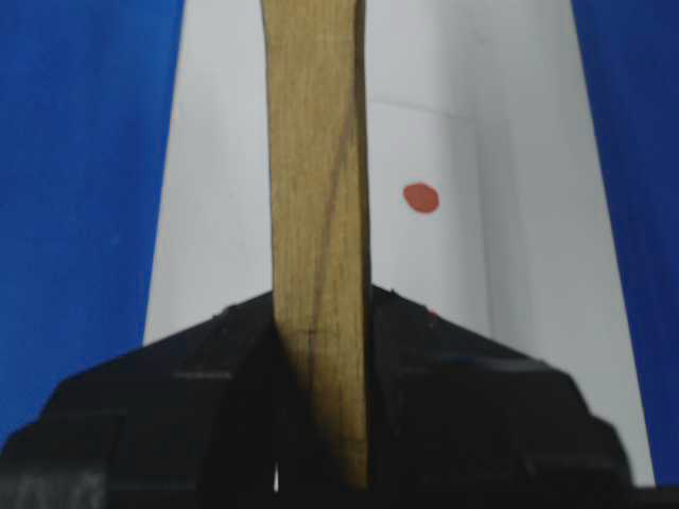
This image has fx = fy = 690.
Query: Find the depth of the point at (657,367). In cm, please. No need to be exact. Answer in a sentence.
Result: The point at (657,367) sits about 32 cm away.
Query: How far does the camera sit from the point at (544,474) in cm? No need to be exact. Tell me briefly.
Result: Close to 7 cm.
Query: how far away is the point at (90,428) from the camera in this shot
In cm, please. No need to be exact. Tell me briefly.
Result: Maybe 7 cm.
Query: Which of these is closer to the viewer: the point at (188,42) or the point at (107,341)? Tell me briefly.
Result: The point at (107,341).
